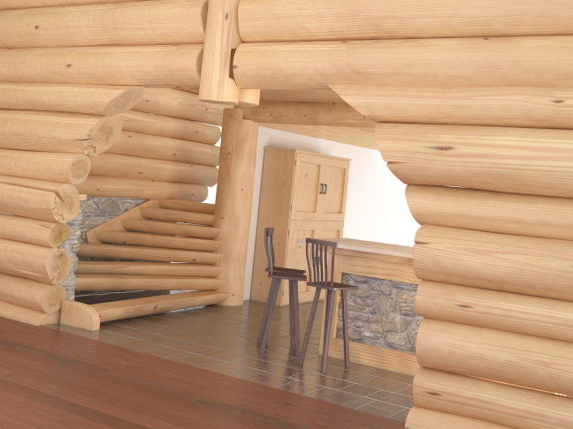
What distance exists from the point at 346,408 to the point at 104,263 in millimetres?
4860

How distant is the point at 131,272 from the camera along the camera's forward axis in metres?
10.6

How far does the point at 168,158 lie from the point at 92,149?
345cm

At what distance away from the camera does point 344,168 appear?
1335 cm

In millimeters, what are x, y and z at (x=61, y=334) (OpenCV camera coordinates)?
(-2443, 1299, 8499)

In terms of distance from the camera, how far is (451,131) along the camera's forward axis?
635cm

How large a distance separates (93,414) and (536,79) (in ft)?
13.8

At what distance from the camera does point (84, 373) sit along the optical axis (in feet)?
22.9

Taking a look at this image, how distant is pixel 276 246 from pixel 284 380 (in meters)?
4.73

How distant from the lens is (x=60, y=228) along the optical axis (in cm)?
891

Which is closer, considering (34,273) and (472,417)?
(472,417)

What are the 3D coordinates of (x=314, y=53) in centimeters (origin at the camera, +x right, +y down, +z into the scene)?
(25, -145, 701)

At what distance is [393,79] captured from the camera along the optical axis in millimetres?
6651

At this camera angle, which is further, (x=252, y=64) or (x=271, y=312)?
(x=271, y=312)

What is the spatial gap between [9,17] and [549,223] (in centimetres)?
670

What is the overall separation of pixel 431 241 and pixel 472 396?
48.9 inches

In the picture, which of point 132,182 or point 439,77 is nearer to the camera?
point 439,77

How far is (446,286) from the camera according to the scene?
6398mm

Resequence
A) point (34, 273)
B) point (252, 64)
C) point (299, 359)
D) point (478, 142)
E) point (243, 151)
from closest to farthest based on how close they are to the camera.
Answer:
point (478, 142) < point (252, 64) < point (299, 359) < point (34, 273) < point (243, 151)

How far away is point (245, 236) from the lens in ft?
38.3

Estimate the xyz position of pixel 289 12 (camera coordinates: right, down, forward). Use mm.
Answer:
(29, -1860, 7153)

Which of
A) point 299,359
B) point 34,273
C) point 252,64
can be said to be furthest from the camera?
point 34,273

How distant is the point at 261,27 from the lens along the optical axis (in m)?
7.36
